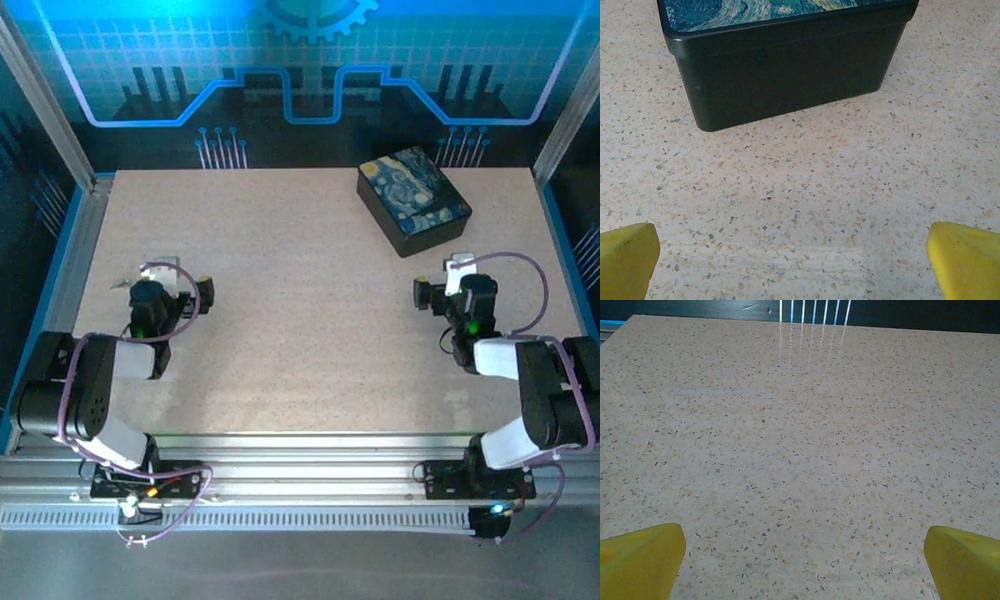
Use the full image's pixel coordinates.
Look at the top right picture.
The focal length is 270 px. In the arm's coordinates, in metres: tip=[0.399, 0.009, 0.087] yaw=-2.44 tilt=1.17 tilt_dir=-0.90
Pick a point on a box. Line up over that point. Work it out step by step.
Box: at (780, 43)
Going straight down, the gripper lands at: (782, 286)
Gap right in the image ≈ -0.005 m
Gap up in the image ≈ 0.124 m
Image right, in the arm's axes = (cos(yaw), sin(yaw)) = (cos(-2.44), sin(-2.44)) = (-0.764, -0.645)
Image up, in the arm's axes = (-sin(yaw), cos(yaw)) = (0.645, -0.764)
Move = gap right * image right + gap up * image up = -0.005 * (-0.764, -0.645) + 0.124 * (0.645, -0.764) = (0.084, -0.092) m
Goal = tip + move = (0.399, 0.009) + (0.084, -0.092) = (0.483, -0.083) m
Length of the move = sqrt(0.084^2 + (-0.092)^2) = 0.125 m
Lined up before the move (within 0.02 m)? 0.125 >= 0.02, so no
